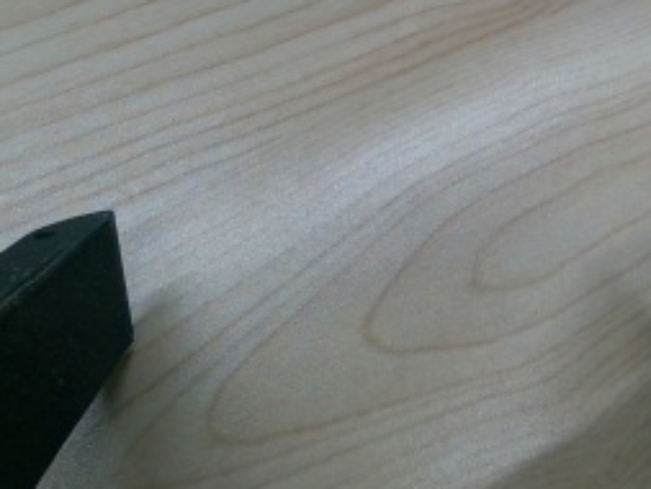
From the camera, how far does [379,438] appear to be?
0.089 meters

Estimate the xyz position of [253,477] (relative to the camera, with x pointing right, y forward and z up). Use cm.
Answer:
(-1.1, 8.7, -3.6)

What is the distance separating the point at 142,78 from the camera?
0.118 m

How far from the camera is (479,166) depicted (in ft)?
0.352

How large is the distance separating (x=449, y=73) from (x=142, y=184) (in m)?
0.066

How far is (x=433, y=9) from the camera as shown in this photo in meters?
0.124

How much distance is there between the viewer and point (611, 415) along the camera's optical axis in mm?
88

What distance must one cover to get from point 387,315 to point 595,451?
0.129ft

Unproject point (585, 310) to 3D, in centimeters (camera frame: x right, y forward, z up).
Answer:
(4.5, 9.6, -1.1)

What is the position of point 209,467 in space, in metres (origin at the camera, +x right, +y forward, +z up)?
(-0.018, 0.088, -0.035)

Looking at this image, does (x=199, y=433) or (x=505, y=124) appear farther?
(x=505, y=124)

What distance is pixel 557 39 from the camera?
119mm

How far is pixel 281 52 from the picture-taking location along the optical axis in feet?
0.394

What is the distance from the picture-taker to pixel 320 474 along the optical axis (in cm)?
8.7

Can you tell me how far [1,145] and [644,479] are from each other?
0.130 metres

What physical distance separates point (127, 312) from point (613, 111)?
10.1cm

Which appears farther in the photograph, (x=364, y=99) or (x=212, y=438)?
(x=364, y=99)

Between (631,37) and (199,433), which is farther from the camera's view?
(631,37)

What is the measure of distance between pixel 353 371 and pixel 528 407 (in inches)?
1.14

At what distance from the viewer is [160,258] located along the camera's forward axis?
0.102 m

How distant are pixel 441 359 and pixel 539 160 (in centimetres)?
4.4
